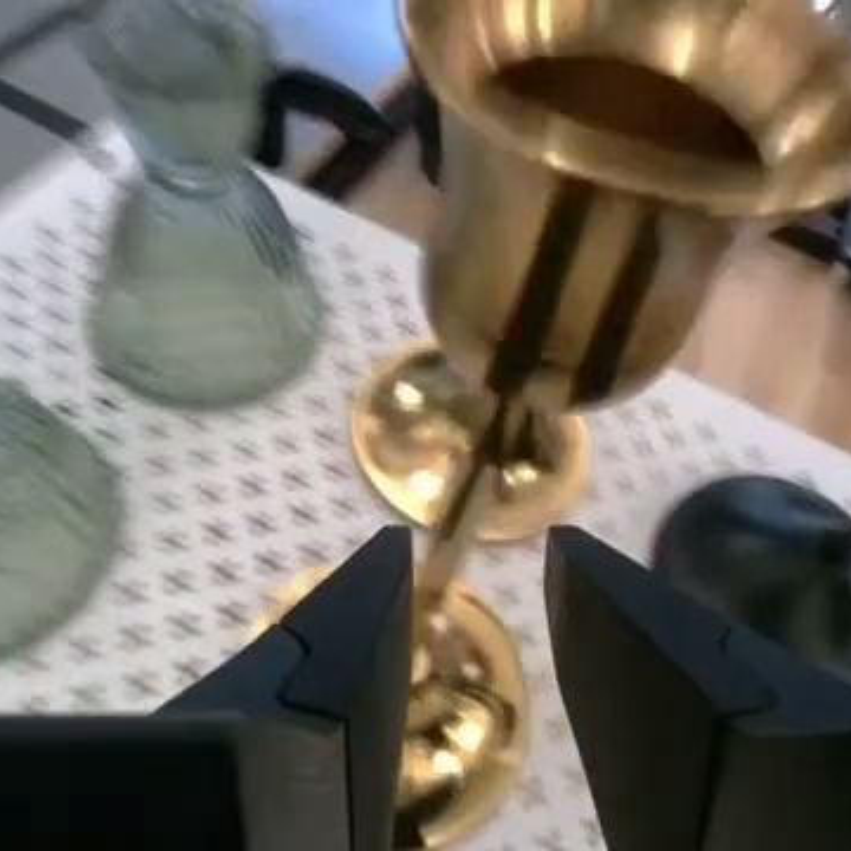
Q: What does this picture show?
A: A dark two-jaw gripper reaches around the stem of a shiny gold-coloured goblet on a white patterned table, with another gold-coloured base, green ribbed glassware and a dark rounded object nearby.
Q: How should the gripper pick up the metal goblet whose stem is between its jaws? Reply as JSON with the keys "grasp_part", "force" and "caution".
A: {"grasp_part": "the thin stem", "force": "firm but gentle", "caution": "lift straight up and keep it upright so it doesn't knock the things nearby"}
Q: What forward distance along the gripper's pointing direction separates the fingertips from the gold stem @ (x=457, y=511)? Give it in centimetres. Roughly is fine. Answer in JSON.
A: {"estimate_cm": 8}
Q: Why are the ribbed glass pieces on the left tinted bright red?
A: They aren't red; they're pale green.
